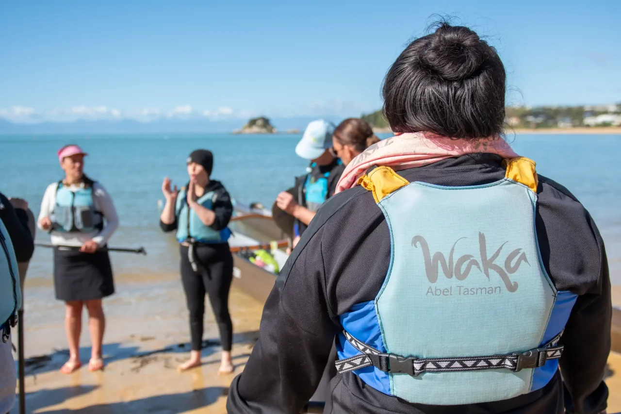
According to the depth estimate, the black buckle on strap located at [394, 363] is 1.2 metres from the camera.
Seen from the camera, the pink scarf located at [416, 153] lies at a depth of 1.3 metres.
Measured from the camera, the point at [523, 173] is 1.3 metres away.
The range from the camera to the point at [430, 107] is 1.3 metres.
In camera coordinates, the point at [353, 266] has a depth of 1.2 metres.
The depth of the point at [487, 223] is 1.2 metres.
